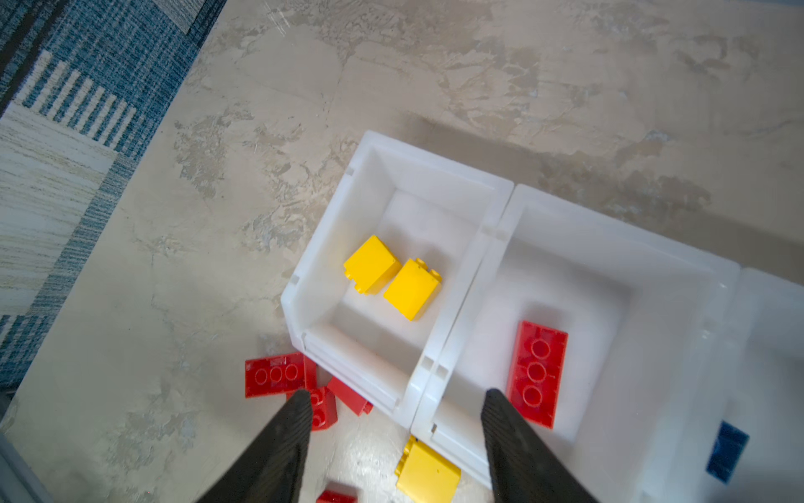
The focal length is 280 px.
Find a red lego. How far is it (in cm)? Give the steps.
Position in the image: (537, 362)
Edge pixels: (510, 370), (560, 378)
Size in pixels = sqrt((560 - 510)**2 + (378 - 370)**2) = 51 px
Actual size ~ 3.5 cm
Distance = focal length * actual size / size in pixels = 280 * 3.5 / 51 = 19.2 cm
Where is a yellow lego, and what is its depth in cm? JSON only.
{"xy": [428, 475], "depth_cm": 20.7}
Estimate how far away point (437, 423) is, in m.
0.20
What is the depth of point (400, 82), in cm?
32.5
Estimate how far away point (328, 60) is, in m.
0.36
